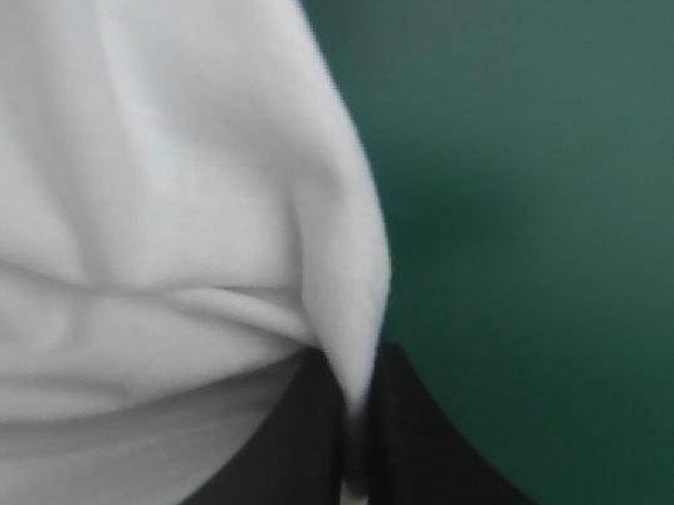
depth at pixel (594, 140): 5 in
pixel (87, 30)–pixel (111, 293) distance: 2 in
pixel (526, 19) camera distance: 4 in
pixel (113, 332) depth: 5 in
